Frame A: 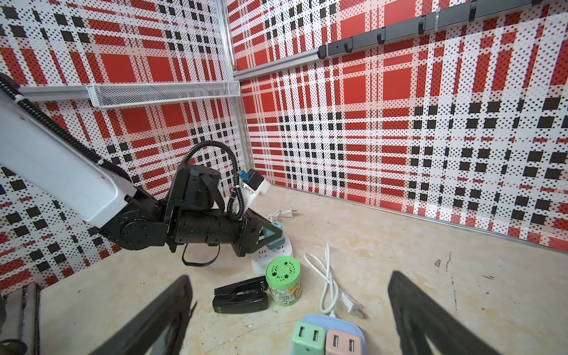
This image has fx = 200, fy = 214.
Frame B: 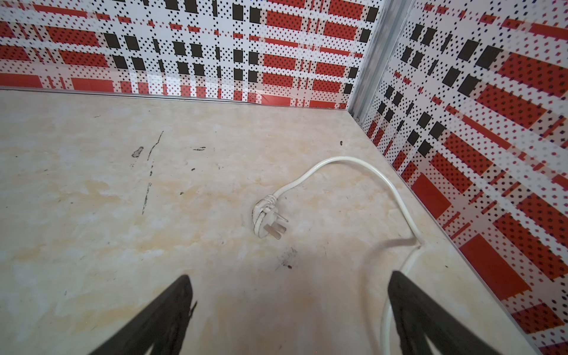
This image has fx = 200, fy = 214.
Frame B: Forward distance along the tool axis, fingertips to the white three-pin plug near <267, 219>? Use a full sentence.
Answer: The white three-pin plug near <267, 219> lies ahead of the gripper tips, along the gripper axis, by 9.1 centimeters.
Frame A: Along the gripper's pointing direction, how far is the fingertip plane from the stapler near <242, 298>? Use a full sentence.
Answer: Ignoring sideways offset, the stapler near <242, 298> is ahead of the fingertips along the gripper's axis by 16.6 centimeters.
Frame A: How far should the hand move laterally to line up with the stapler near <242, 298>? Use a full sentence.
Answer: To line the gripper up with the stapler near <242, 298>, it needs to move 7.9 centimeters left.
